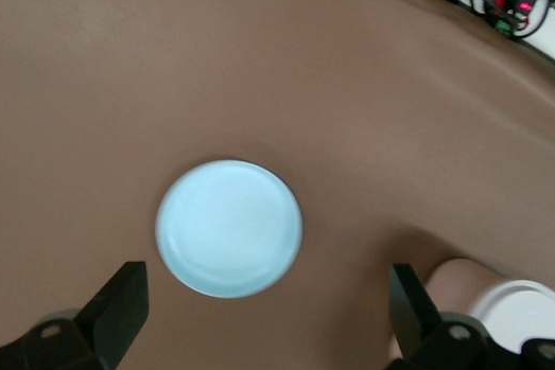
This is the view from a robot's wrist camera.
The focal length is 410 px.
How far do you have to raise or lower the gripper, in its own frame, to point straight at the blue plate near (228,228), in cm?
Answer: 10.4 centimeters down.
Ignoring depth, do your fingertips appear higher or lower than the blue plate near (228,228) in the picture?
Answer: Lower.
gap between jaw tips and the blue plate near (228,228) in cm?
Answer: 40.6 centimeters.
